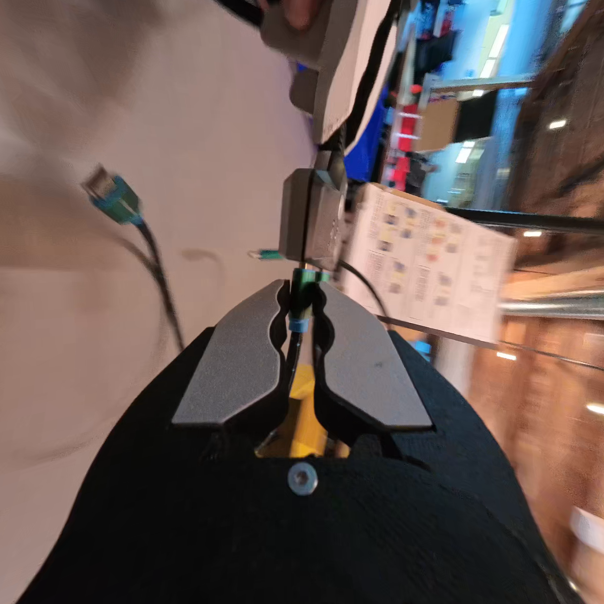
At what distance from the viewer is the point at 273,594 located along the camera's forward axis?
0.123 feet

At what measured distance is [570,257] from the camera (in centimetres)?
327.9

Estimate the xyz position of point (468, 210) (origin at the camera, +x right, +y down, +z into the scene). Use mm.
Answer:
(569, -312, 864)

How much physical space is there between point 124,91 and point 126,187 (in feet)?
0.288

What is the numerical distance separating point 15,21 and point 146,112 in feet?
0.241

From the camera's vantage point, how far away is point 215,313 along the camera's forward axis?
1.072 ft

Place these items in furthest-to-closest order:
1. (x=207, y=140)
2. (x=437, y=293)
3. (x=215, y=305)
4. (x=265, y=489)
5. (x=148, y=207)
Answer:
(x=437, y=293)
(x=215, y=305)
(x=207, y=140)
(x=148, y=207)
(x=265, y=489)

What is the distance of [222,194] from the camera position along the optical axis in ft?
0.978

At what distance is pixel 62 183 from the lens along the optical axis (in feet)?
0.530

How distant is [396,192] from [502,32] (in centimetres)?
687.5

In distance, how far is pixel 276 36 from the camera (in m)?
0.130

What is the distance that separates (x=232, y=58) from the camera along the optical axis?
0.886 feet

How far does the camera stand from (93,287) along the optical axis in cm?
18.9

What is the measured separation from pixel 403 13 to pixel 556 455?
17.125 ft

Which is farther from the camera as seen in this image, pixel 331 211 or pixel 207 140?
pixel 207 140

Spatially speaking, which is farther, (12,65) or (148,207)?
(148,207)

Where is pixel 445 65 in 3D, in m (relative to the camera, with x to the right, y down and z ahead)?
(2.639, -4.335, 4.647)

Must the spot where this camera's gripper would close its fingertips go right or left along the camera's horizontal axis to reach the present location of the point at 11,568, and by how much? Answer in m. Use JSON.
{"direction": "left", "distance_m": 0.200}

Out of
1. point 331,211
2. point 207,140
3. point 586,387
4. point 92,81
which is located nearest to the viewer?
point 331,211

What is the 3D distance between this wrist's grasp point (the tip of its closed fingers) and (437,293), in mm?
574

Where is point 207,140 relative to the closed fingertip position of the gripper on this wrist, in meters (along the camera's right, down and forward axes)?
(-0.097, -0.159, 0.117)

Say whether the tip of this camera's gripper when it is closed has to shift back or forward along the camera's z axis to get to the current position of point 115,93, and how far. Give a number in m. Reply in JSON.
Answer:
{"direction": "forward", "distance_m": 0.034}

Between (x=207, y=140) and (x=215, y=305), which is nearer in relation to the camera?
(x=207, y=140)

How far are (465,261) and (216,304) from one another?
61.2 centimetres

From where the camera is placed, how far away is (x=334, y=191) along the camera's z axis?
0.127 m

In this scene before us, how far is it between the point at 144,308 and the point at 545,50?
8041mm

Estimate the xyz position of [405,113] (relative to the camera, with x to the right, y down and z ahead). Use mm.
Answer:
(737, -1348, 1812)
